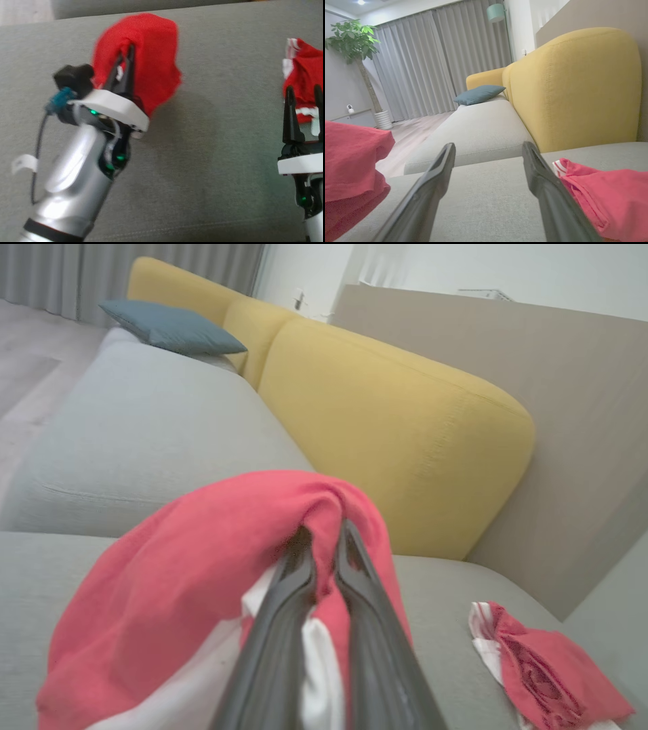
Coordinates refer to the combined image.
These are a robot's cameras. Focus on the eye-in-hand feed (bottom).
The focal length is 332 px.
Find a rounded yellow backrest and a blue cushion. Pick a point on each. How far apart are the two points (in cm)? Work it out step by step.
Rounded yellow backrest: at (399, 424), depth ≈ 65.5 cm
Blue cushion: at (171, 327), depth ≈ 135.1 cm
Gap in the image plane ≈ 96.7 cm
Depth gap = 135.1 - 65.5 = 69.6 cm
Total distance = √(gap in the image plane² + depth gap²) = √(96.7² + 69.6²) = 119.1 cm
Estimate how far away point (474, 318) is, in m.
0.93
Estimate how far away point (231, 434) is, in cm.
73.3
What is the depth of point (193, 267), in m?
2.87
